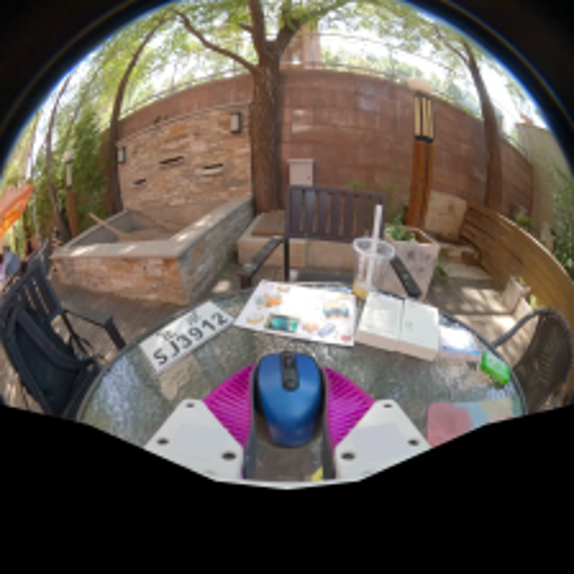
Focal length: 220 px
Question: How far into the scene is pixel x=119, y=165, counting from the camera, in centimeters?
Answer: Approximately 272.0 cm.

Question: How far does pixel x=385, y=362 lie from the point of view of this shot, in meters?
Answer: I'd say 0.314 m.

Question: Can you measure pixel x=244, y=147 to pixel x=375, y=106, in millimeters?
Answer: Around 1940 mm.

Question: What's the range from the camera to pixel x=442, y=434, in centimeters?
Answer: I'd estimate 19.0 cm.

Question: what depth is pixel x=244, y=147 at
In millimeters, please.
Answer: Its depth is about 2518 mm.

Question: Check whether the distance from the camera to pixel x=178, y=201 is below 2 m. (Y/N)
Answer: N

